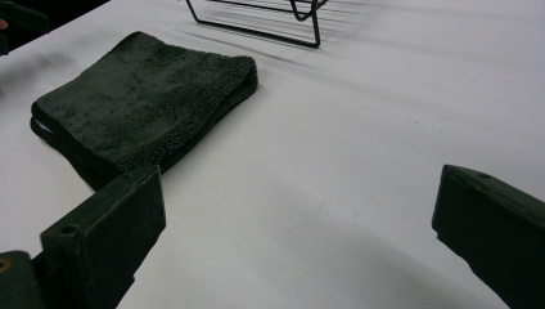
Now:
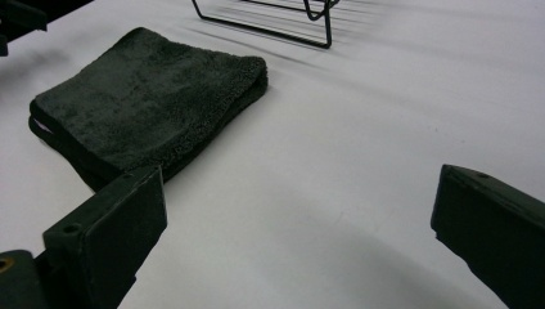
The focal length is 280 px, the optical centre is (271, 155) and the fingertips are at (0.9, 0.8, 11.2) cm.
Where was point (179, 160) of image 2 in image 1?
[170, 155]
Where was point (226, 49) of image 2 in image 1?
[219, 50]
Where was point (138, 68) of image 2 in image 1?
[134, 70]
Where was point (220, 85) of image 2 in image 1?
[210, 84]
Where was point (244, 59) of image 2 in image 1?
[235, 59]
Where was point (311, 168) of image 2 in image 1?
[297, 161]
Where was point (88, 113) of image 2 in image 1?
[86, 113]
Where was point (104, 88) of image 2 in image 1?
[102, 89]
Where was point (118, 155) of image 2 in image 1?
[113, 150]
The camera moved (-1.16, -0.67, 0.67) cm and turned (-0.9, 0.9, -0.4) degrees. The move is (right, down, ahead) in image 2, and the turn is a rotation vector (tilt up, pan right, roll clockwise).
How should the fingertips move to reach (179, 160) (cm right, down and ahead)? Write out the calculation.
Match in image 1: (170, 155)
Lens distortion: small
Without the rotation = (170, 155) rotated by (0.9, -0.9, 0.4) degrees = (165, 150)
Parallax in x = 165 − 179 = -14 px
Pixels from centre = 165 − 271 = -106 px
Depth = (focal length × move right − pixels from centre × move ahead) / parallax = (280 × (-1.16) − (-106) × 0.67) / (-14) = (-324.8 − (-71.02)) / (-14) = -253.78 / (-14) = 18.1 cm
Right of the camera = (x − centre x) × depth / focal length = (179 − 271) × 18.1 / 280 = -5.9 cm
Down from the camera = (y − centre y) × depth / focal length = (160 − 155) × 18.1 / 280 = 0.3 cm
From the fingertips = (right, down, depth) − fingertips = (-5.9, 0.3, 18.1) − (0.9, 0.8, 11.2) = (-6.8, -0.5, 6.9) cm
Between the fingers? no
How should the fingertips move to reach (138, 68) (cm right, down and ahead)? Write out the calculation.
Match in image 1: (134, 70)
Lens distortion: small, but the parallax is too slight for a reliable depth
Depth by eye ≈ 26.6 cm
Right of the camera ≈ -12.8 cm
Down from the camera ≈ -8.3 cm
From the fingertips = (right, down, depth) − fingertips = (-12.8, -8.3, 26.6) − (0.9, 0.8, 11.2) = (-13.7, -9.1, 15.4) cm
Between the fingers? no
